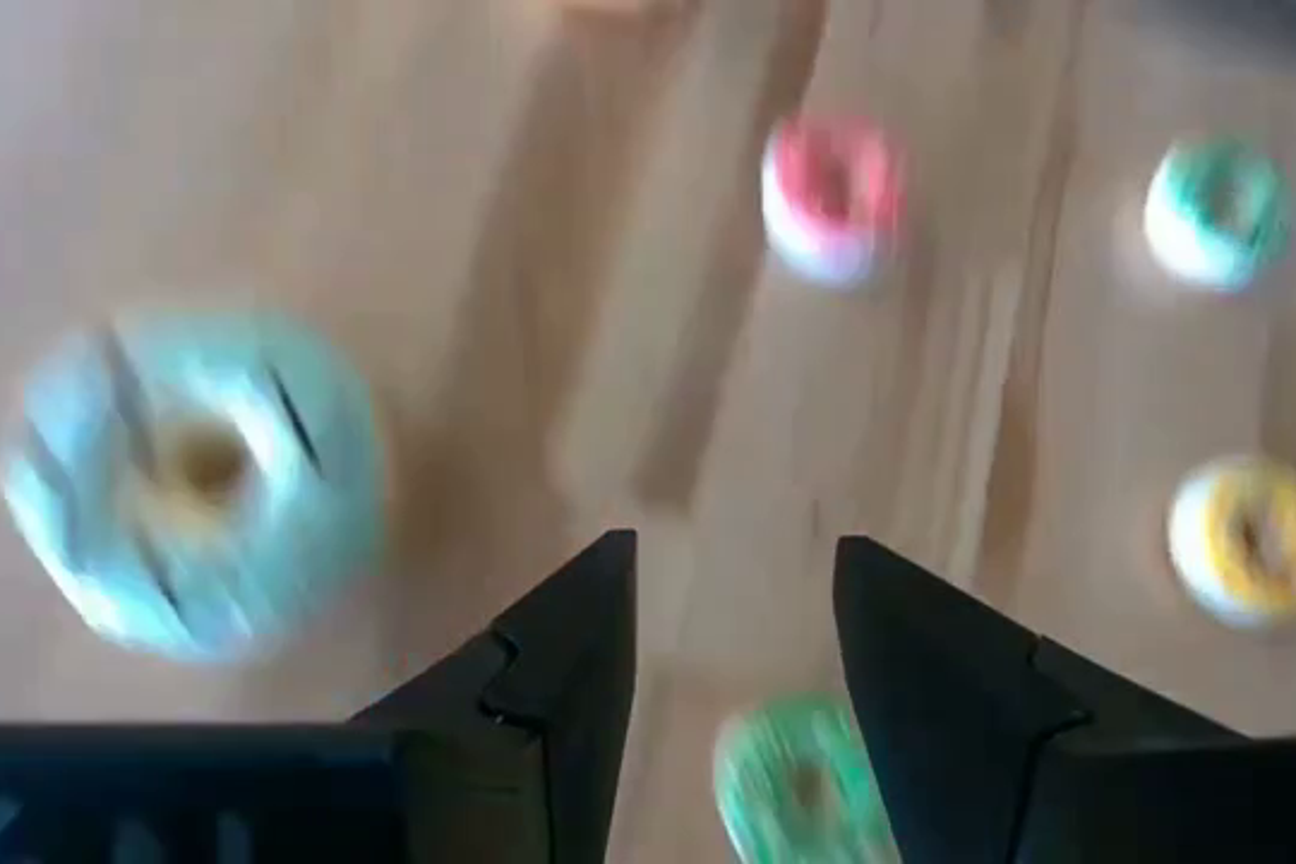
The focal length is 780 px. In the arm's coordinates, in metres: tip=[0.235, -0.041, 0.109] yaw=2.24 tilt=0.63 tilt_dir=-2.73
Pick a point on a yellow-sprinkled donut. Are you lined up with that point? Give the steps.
Yellow-sprinkled donut: pixel (1244, 519)
Where the gripper would land if lowered vertically: (643, 609)
Error right in the image ≈ 0.193 m
Error up in the image ≈ 0.028 m
Image right, in the arm's axes = (cos(yaw), sin(yaw)) = (cos(2.24), sin(2.24)) = (-0.620, 0.784)
Image up, in the arm's axes = (-sin(yaw), cos(yaw)) = (-0.784, -0.620)
Move = error right * image right + error up * image up = 0.193 * (-0.620, 0.784) + 0.028 * (-0.784, -0.620) = (-0.142, 0.134) m
Goal = tip + move = (0.235, -0.041) + (-0.142, 0.134) = (0.093, 0.093) m
Length of the move = sqrt((-0.142)^2 + 0.134^2) = 0.195 m
Lined up (within 0.02 m)? 0.195 >= 0.02, so no
